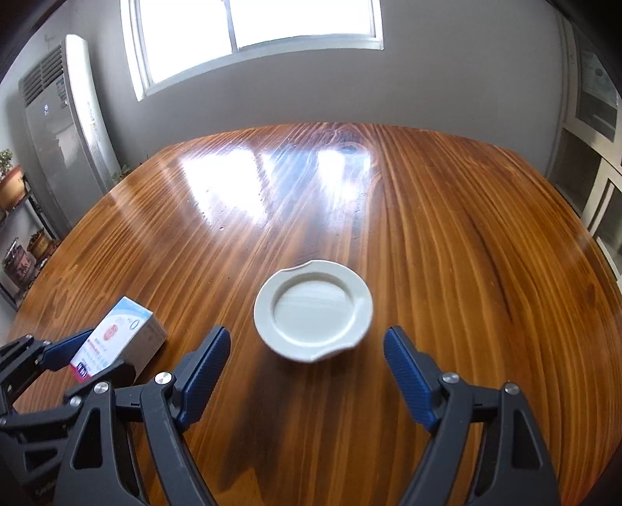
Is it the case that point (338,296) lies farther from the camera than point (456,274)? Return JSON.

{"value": false}

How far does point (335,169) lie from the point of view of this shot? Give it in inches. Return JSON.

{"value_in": 11.0}

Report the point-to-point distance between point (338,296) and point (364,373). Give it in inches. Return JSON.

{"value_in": 1.8}

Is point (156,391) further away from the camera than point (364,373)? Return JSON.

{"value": false}

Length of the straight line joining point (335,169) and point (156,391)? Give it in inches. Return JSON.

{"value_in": 11.2}

